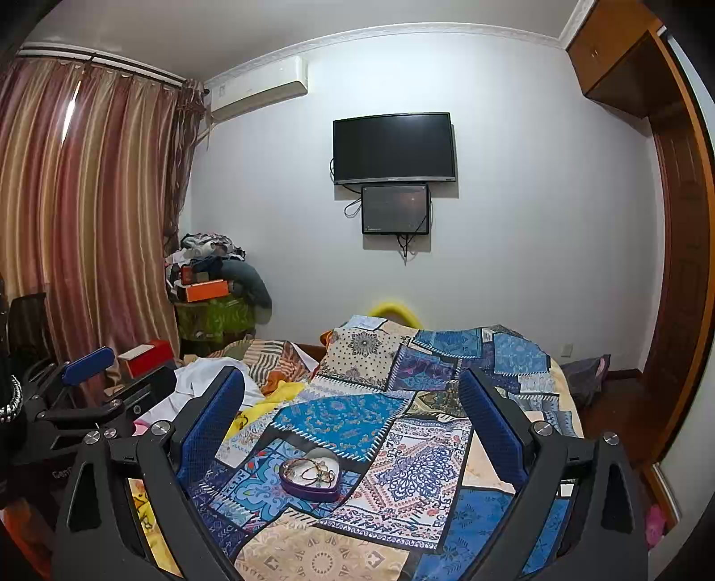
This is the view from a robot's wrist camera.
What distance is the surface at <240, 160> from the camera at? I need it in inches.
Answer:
Somewhere near 72.0 in.
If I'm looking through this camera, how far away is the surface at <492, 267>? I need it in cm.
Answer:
The depth is 147.4 cm.
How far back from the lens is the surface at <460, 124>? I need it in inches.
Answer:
It's about 52.7 in away.
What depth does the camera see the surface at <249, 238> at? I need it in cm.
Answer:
Somewhere near 192.3 cm.
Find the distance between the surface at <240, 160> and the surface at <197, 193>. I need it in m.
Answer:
My estimate is 0.521 m.
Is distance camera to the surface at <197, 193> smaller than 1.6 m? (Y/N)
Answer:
N
